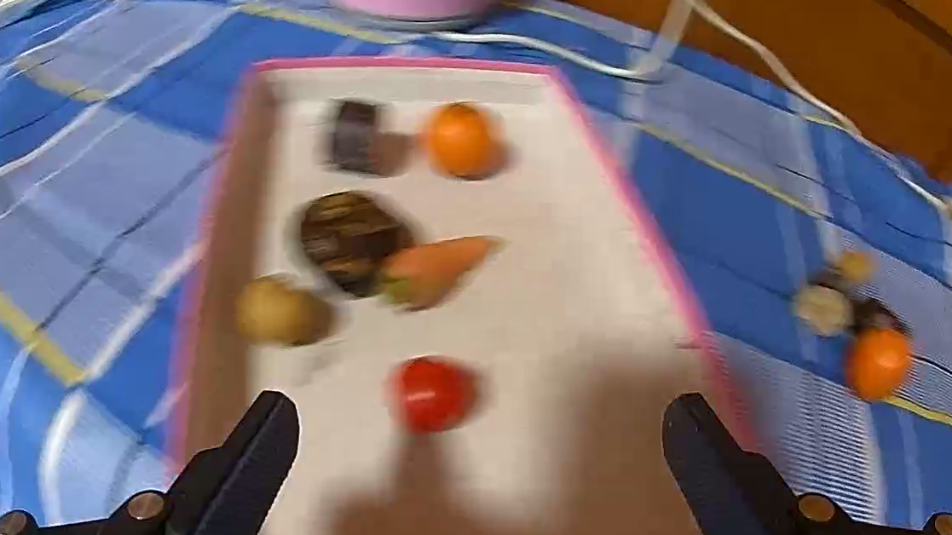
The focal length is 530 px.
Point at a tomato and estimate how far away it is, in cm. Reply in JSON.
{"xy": [432, 394], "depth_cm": 16.5}
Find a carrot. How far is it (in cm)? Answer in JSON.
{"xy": [436, 265], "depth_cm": 20.9}
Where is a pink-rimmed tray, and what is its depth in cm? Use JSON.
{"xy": [654, 238], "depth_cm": 22.7}
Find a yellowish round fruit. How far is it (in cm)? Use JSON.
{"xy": [279, 309], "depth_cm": 17.7}
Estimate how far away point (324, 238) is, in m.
0.202
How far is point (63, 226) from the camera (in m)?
0.209
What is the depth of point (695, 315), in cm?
19.9
